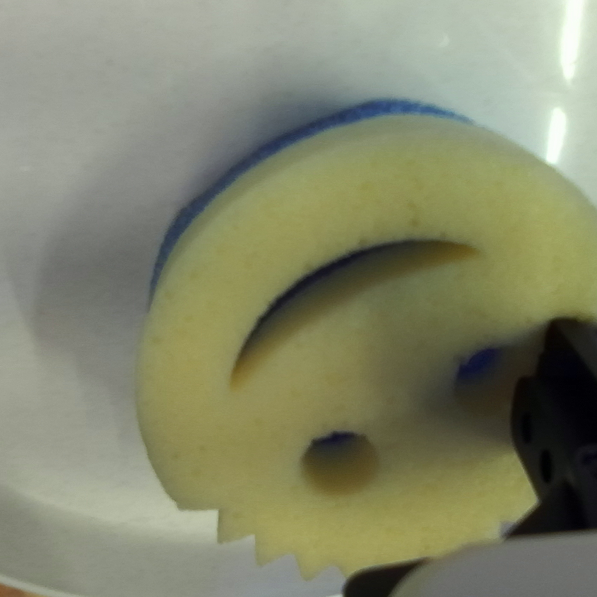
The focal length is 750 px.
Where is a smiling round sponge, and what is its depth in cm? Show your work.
Pixel: (374, 266)
Edge pixels: (268, 560), (456, 116)
Apparent size = sqrt((456 - 268)^2 + (560 - 116)^2) = 482 px
True size: about 10.0 cm
Distance = focal length * true size / apparent size = 750 * 10.0 / 482 = 15.6 cm
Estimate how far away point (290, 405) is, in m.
0.15
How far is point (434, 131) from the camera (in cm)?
13.1
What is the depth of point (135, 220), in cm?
16.8
